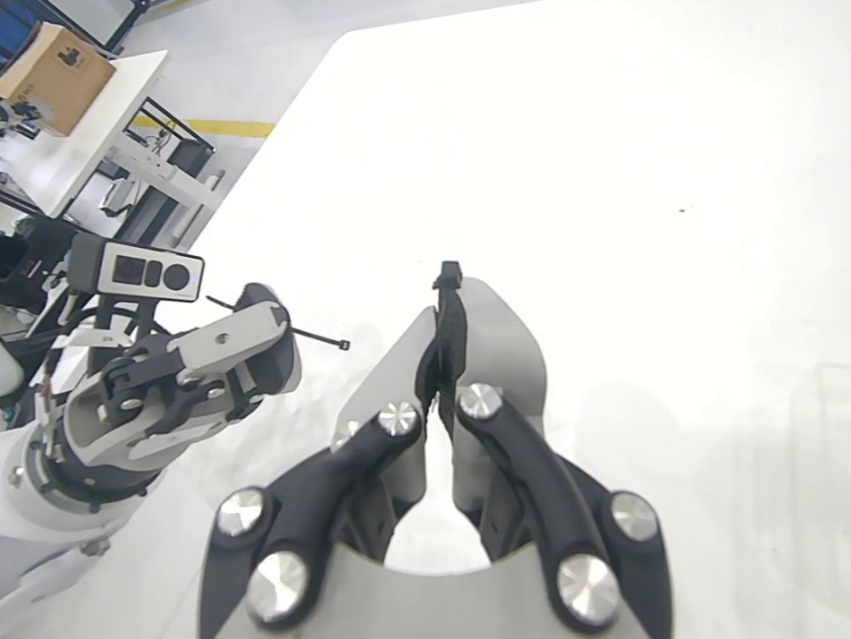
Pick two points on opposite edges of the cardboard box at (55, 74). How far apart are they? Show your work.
True size ≈ 27.3 cm
Edge pixels: (33, 105), (81, 38)
Size in pixels = √((81 - 33)² + (105 - 38)²) = 82 px
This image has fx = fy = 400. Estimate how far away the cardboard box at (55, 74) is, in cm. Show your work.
Depth = focal length × true size / size in pixels = 400 × 27.3 / 82 = 133.2 cm
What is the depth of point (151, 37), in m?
3.496
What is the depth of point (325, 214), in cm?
44.4
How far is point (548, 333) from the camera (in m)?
0.282
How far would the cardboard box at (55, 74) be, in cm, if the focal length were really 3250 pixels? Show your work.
Depth = focal length × true size / size in pixels = 3250 × 27.3 / 82 = 1082.0 cm
